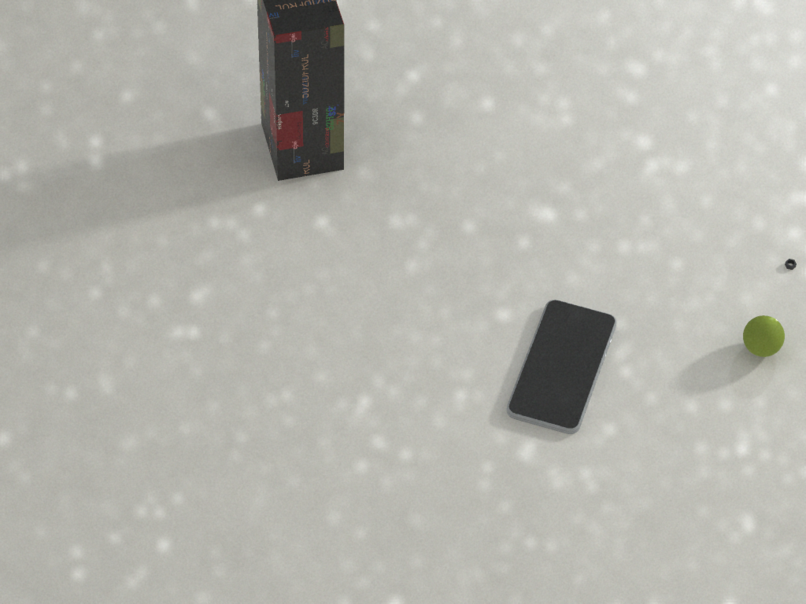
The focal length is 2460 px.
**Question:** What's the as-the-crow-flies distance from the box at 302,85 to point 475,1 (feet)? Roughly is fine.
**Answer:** About 1 ft

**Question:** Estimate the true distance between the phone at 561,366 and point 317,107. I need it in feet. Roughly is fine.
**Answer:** About 1 ft

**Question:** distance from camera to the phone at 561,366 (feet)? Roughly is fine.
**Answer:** About 8 ft

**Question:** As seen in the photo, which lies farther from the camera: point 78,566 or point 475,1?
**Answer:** Point 475,1

